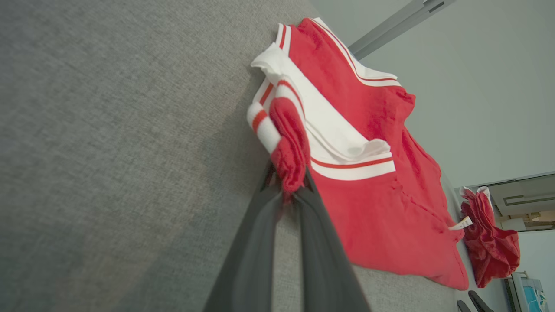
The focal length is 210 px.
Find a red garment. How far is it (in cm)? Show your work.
Position in the image: (490, 242)
Opposite edges: (477, 193), (502, 278)
Size in pixels = √((502 − 477)² + (278 − 193)²) = 89 px
True size ≈ 16.1 cm
Distance from the camera = focal length × true size / size in pixels = 210 × 16.1 / 89 = 38.0 cm
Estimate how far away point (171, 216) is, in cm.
9.3
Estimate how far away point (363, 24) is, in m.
0.554
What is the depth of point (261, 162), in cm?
13.1
